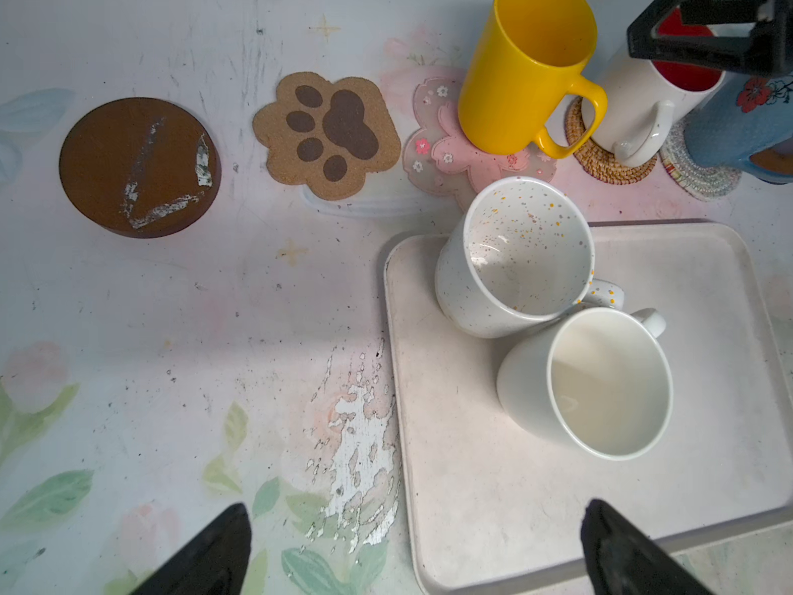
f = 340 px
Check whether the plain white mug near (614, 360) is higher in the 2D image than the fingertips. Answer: yes
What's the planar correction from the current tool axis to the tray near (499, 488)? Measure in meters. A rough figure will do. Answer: 0.07 right / 0.15 down
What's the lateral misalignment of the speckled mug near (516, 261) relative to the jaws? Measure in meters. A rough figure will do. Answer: 0.09 right
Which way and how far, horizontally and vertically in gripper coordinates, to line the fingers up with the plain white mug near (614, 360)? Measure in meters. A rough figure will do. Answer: 0.14 right / 0.05 down
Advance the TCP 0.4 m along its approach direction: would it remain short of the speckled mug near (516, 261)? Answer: no
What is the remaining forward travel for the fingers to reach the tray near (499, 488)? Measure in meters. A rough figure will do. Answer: 0.12
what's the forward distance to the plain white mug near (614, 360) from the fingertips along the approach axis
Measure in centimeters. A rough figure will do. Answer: 13
